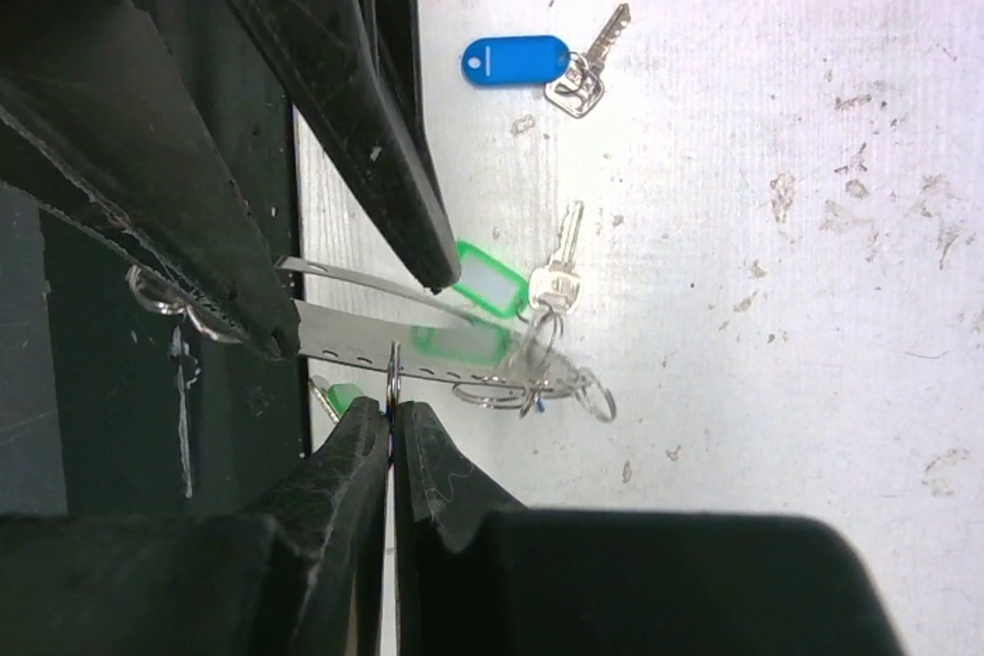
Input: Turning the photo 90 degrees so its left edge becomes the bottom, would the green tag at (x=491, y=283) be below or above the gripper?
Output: above
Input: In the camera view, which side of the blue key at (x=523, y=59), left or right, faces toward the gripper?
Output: left
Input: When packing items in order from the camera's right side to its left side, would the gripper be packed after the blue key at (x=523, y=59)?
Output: yes
